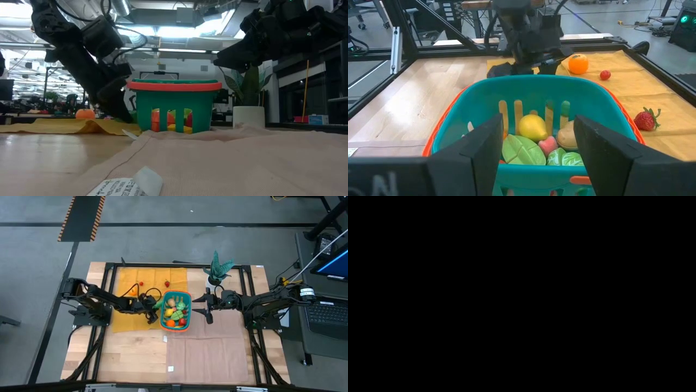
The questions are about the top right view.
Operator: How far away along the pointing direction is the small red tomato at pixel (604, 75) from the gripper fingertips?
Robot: About 33.6 centimeters.
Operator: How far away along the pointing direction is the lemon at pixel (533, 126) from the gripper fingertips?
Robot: About 14.7 centimeters.
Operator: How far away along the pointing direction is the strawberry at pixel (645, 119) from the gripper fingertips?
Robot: About 17.7 centimeters.
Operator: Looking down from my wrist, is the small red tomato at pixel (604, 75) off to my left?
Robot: no
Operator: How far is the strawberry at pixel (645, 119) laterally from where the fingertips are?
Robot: Roughly 20.4 centimeters right.
